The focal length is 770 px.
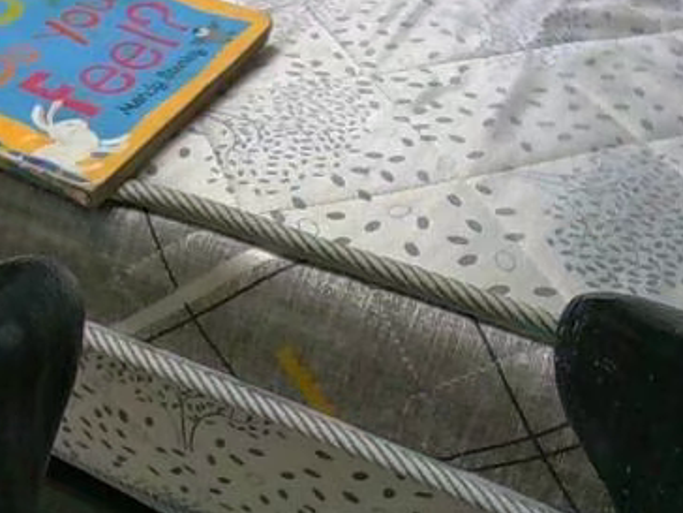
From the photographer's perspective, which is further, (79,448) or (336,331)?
(79,448)

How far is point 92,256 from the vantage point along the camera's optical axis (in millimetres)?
327

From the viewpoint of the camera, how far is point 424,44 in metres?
0.45

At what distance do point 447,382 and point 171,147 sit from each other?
0.543 ft

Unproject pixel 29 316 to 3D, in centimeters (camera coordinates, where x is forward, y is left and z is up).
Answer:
(7.9, 3.4, -0.6)

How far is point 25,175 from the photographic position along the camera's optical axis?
32.1cm

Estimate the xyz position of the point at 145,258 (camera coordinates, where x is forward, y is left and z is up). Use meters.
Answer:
(0.321, 0.085, -0.001)

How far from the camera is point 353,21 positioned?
461 millimetres

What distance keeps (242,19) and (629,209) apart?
223 mm

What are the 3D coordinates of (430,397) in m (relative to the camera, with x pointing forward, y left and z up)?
(0.294, -0.033, -0.054)

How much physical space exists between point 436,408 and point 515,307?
0.161 feet

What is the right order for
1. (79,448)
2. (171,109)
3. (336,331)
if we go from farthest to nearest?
1. (79,448)
2. (171,109)
3. (336,331)

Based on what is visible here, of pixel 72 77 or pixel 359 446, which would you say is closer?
pixel 359 446

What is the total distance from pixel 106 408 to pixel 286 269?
0.14m

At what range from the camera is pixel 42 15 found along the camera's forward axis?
15.54 inches

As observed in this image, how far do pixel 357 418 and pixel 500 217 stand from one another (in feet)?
0.34

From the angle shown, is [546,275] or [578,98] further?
[578,98]

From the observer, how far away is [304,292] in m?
0.30

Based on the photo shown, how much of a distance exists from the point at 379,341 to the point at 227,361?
69 mm

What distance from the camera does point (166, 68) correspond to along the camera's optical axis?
378 millimetres

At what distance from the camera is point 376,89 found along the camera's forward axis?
0.41 metres

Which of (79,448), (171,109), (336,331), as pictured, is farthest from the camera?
(79,448)

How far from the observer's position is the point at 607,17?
1.595ft
